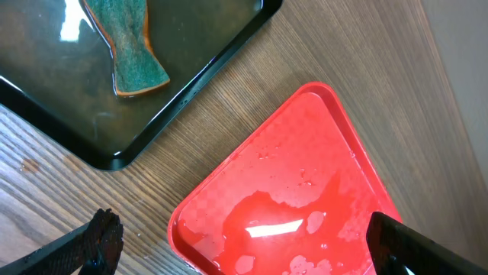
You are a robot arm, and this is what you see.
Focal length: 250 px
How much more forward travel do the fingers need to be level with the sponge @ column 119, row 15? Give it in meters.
Estimated 0.167 m.
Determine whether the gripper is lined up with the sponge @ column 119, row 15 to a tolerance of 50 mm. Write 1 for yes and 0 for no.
0
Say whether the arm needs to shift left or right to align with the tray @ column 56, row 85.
Left.
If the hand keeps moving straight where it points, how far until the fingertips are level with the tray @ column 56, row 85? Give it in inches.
Looks like 6.1 in.
